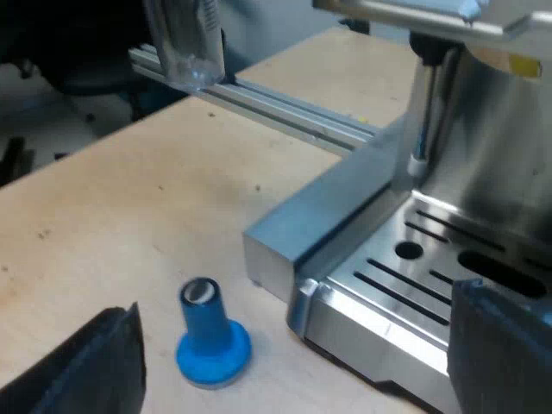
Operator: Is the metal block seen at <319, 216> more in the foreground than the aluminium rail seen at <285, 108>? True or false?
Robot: true
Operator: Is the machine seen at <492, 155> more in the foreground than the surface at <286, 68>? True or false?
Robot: true
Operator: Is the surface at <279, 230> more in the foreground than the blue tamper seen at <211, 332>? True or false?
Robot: false
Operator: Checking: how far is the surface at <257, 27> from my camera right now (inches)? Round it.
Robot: ~63 in
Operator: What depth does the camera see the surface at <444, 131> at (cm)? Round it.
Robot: ~36 cm
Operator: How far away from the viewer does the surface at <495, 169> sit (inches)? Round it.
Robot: ~14 in
